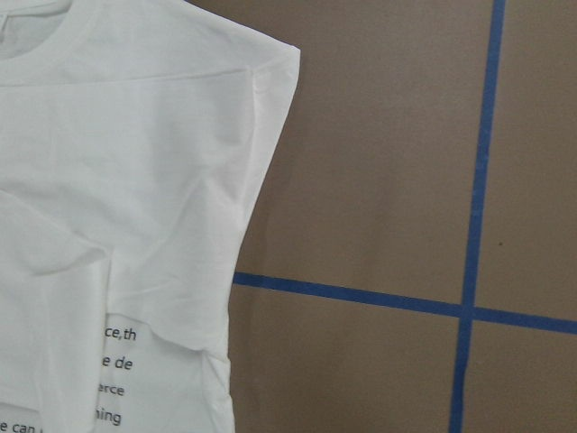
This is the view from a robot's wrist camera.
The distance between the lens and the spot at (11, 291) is 0.34 m.
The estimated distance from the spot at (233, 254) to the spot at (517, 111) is 0.26 m.
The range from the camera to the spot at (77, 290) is 0.33 m.
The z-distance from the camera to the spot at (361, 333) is 0.33 m.
